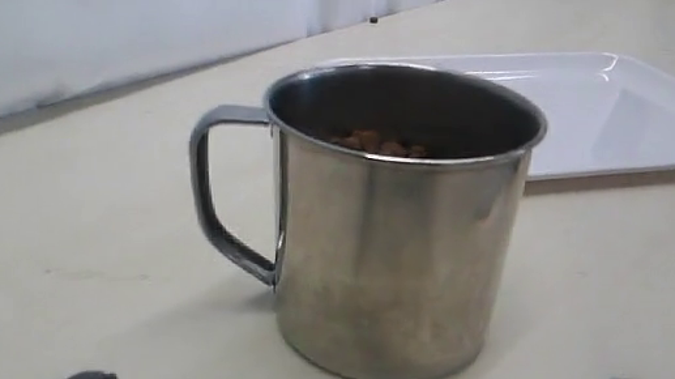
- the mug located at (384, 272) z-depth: 18 cm
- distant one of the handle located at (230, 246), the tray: the tray
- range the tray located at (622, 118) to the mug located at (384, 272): 30 cm
